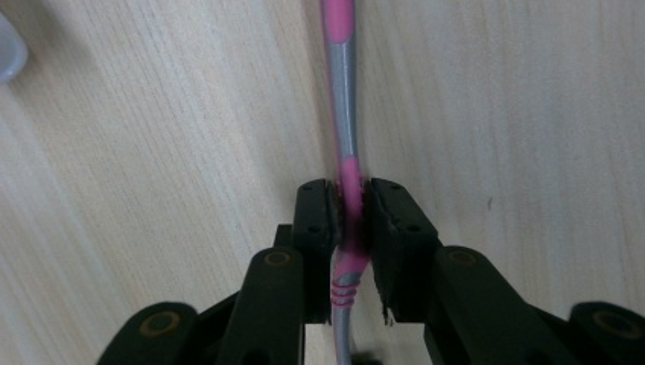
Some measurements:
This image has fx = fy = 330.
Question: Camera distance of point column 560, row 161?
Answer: 108 mm

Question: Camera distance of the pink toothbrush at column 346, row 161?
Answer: 95 mm

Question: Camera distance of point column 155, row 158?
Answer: 106 mm

